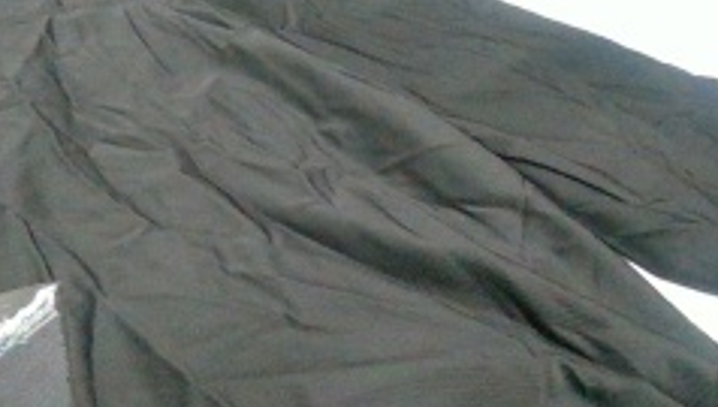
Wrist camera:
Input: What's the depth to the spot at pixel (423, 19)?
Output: 14.4 inches.
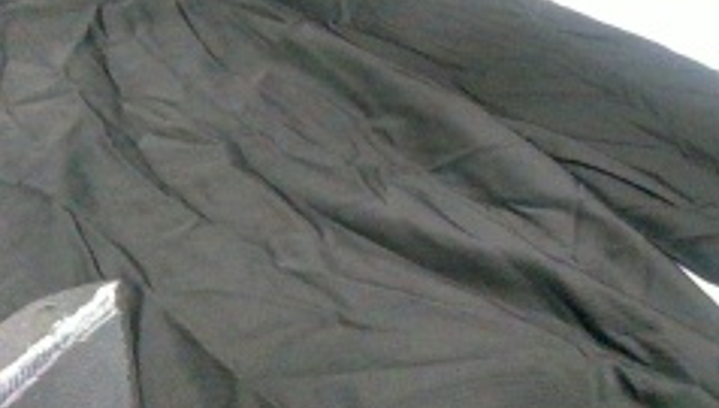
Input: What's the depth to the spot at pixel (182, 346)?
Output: 6.7 inches.
